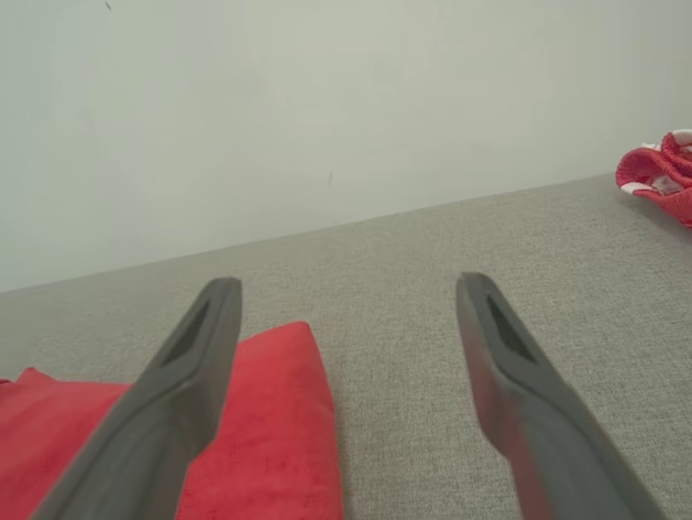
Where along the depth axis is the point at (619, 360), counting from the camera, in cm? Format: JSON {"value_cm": 24.8}
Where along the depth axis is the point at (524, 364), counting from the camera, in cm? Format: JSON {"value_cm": 8.5}
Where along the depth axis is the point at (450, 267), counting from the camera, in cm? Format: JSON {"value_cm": 36.4}
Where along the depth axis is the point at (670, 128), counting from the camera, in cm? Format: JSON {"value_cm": 59.6}
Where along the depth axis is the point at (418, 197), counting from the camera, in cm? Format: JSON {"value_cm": 66.7}
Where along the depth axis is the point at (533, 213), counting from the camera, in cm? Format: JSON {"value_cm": 42.0}
